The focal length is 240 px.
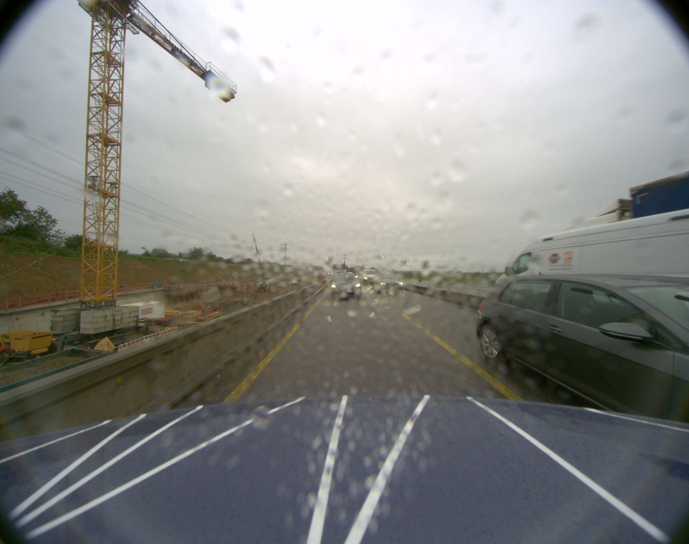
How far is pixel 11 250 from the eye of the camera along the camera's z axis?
33281mm

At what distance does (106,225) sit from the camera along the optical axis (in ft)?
75.7

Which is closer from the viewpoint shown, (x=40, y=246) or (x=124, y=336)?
(x=124, y=336)

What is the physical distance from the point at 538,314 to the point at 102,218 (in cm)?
3146

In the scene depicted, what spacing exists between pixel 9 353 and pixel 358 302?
20810mm

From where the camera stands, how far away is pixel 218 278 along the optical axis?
235 feet

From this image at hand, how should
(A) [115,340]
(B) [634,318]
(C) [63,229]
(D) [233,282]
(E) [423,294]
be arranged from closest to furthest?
(B) [634,318] < (E) [423,294] < (A) [115,340] < (C) [63,229] < (D) [233,282]

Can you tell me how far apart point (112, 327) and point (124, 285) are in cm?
1869

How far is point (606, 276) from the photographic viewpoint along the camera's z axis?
18.0 feet

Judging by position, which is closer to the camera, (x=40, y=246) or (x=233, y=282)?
(x=40, y=246)

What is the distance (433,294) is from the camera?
1435 centimetres

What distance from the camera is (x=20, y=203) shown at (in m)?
42.0

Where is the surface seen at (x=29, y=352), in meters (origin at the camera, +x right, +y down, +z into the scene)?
(-22.68, 5.57, 17.36)

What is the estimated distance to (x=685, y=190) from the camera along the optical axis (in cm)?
696

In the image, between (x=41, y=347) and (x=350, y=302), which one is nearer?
(x=350, y=302)

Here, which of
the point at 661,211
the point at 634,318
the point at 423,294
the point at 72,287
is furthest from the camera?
the point at 72,287

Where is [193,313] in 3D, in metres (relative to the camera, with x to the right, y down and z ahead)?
(-22.85, 5.77, 36.26)

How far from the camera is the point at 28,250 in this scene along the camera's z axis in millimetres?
35299

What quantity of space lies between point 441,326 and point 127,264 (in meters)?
61.3

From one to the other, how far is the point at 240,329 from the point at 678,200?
11967 mm

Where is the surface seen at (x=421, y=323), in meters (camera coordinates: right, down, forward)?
(2.39, 1.53, 7.61)

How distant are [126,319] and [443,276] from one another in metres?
49.0

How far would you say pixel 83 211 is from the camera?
71.4 feet
